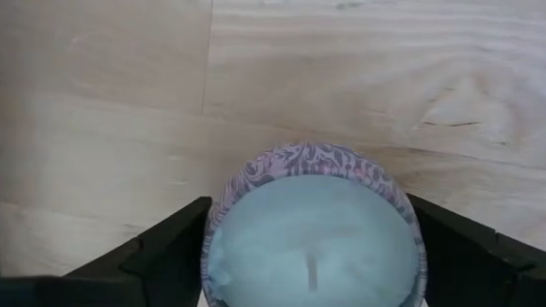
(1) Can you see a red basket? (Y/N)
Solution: N
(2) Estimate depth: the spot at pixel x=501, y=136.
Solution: about 4.1 in
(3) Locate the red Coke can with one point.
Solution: not in view
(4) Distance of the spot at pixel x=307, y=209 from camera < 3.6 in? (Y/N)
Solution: Y
